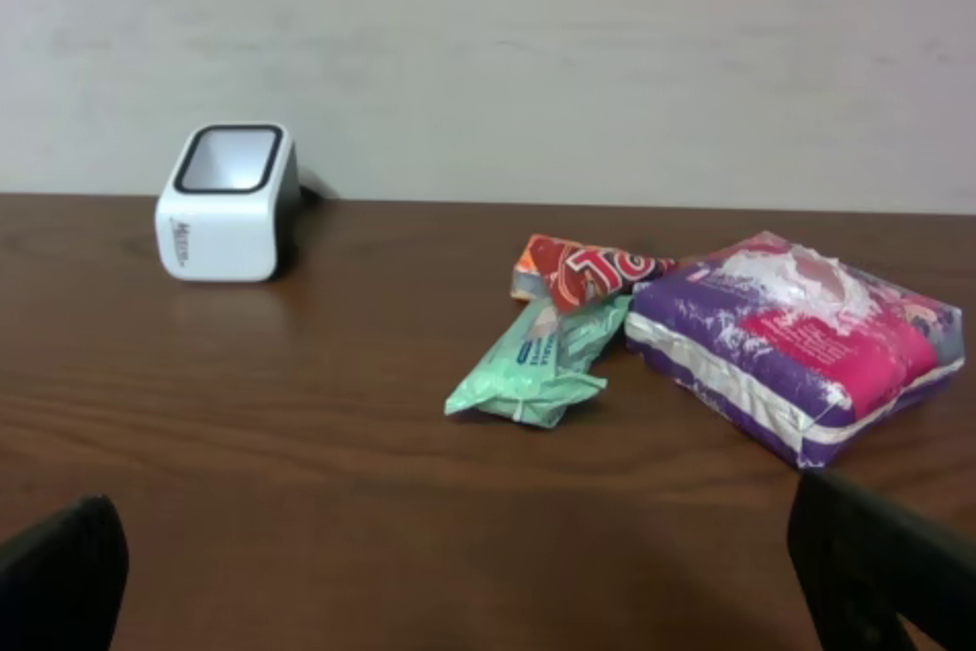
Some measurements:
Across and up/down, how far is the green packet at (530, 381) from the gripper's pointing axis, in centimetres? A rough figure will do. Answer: 4 cm to the right, 11 cm down
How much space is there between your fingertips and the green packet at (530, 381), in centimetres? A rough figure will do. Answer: about 25 cm
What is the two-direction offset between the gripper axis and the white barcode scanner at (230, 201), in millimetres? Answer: 154 mm to the left, 63 mm down
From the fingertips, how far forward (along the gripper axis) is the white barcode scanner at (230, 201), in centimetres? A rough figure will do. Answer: about 39 cm
